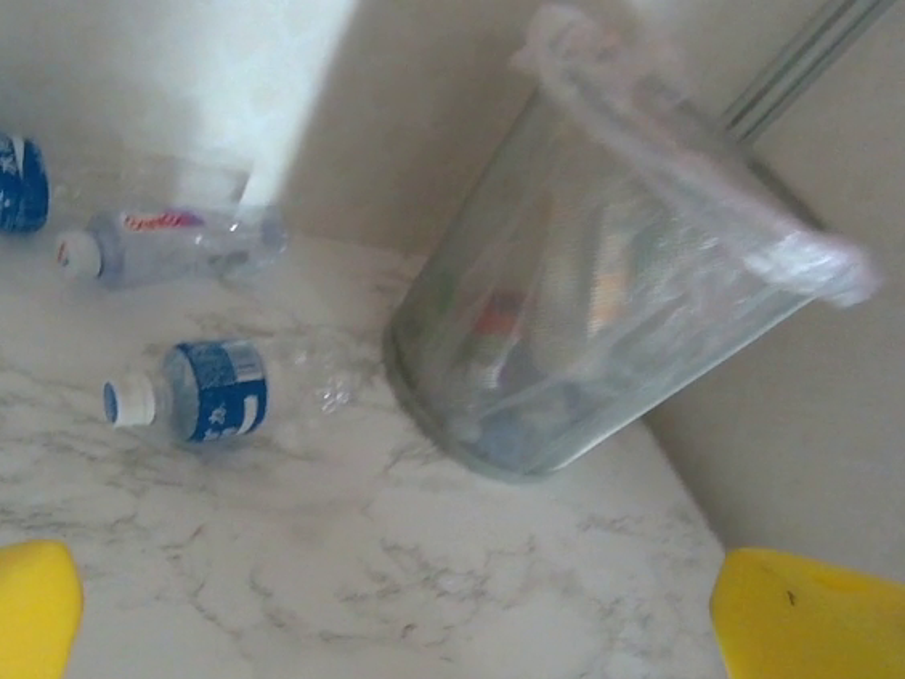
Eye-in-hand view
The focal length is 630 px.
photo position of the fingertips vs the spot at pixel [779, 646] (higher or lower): higher
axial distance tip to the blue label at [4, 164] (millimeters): 345
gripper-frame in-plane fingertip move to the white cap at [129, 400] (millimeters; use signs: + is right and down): -154, 113
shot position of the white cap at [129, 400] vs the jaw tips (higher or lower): higher
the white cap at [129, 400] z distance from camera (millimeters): 359
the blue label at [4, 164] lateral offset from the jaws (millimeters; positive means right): -256
